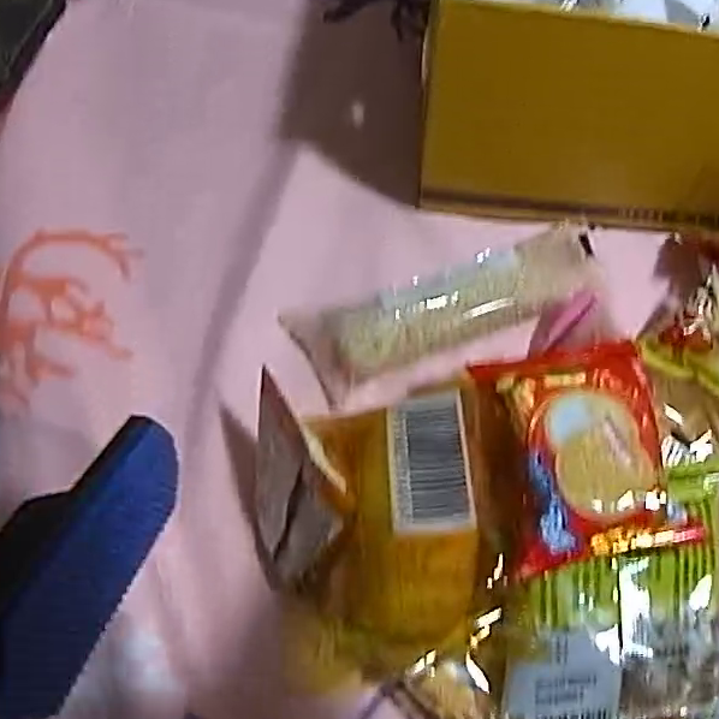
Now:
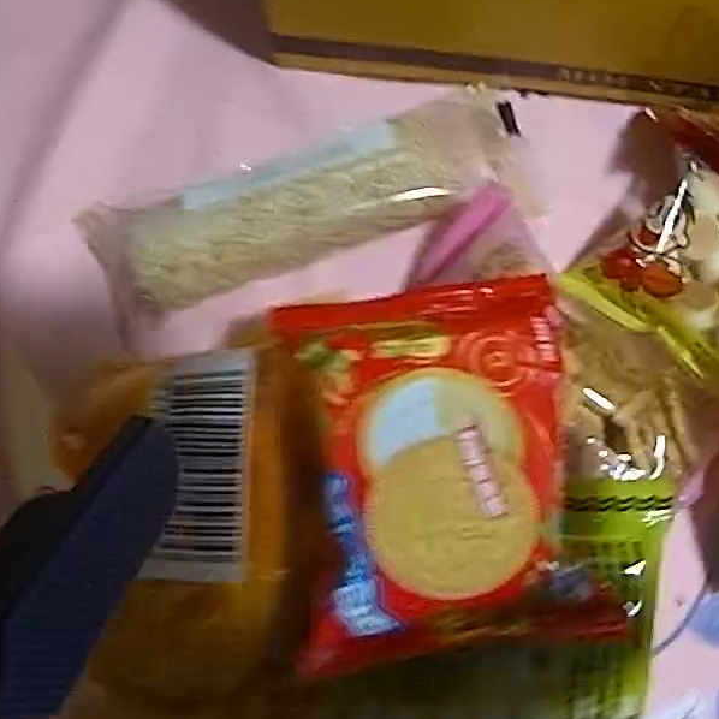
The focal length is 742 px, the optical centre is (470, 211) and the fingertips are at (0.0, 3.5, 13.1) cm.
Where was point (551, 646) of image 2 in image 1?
[663, 563]
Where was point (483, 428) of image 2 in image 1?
[614, 420]
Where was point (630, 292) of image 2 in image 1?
[679, 353]
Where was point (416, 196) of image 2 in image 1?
[537, 296]
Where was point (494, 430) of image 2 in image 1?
[620, 421]
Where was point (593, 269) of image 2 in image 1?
[653, 341]
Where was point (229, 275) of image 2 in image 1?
[414, 351]
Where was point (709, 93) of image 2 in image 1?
out of view
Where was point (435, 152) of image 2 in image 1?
[545, 268]
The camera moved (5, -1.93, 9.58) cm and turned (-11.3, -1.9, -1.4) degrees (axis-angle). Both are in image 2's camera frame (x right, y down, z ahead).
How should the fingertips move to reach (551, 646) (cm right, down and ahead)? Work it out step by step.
Same point in image 1: (663, 563)
Lens distortion: large, but it has little effect on this depth
Corrected for the turn = (663, 563) rotated by (11.3, 1.9, 1.4) degrees = (669, 404)
Shift in y = 404 - 646 = -242 px
Pixels from centre = 404 - 211 = 193 px
Depth = (focal length × move down - pixels from centre × move ahead) / shift = (742 × (-1.93) - 193 × 9.58) / (-242) = (-1432.06 - 1848.94) / (-242) = -3281 / (-242) = 13.6 cm
Right of the camera ≈ 1.7 cm
Down from the camera ≈ 9.2 cm
Offset = (right, down, depth) - fingertips = (1.7, 9.2, 13.6) - (0.0, 3.5, 13.1) = (1.7, 5.7, 0.5) cm
Between the fingers? no
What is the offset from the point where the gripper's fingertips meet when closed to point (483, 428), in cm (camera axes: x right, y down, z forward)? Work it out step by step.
Same point in image 1: (614, 420)
Lens distortion: small
Corrected for the turn = (614, 420) rotated by (11.3, 1.9, 1.4) degrees = (631, 273)
Shift in y = 273 - 428 = -155 px
Pixels from centre = 273 - 211 = 62 px
Depth = (focal length × move down - pixels from centre × move ahead) / shift = (742 × (-1.93) - 62 × 9.58) / (-155) = (-1432.06 - 593.96) / (-155) = -2026.02 / (-155) = 13.1 cm
Right of the camera = (x - centre x) × depth / focal length = (483 - 470) × 13.1 / 742 = 0.2 cm
Down from the camera = (y - centre y) × depth / focal length = (428 - 211) × 13.1 / 742 = 3.8 cm
Offset = (right, down, depth) - fingertips = (0.2, 3.8, 13.1) - (0.0, 3.5, 13.1) = (0.2, 0.3, 0.0) cm
Between the fingers? yes
